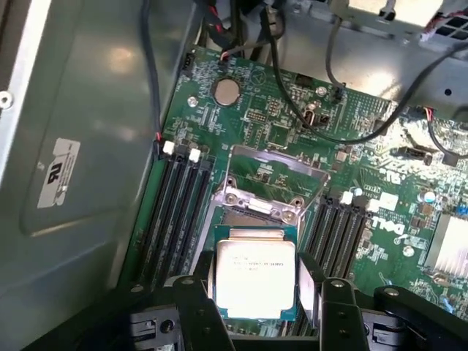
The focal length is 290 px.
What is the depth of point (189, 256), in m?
0.233
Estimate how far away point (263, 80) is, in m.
0.228
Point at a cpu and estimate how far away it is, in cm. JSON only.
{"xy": [254, 277], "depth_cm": 13.9}
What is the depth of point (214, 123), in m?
0.231
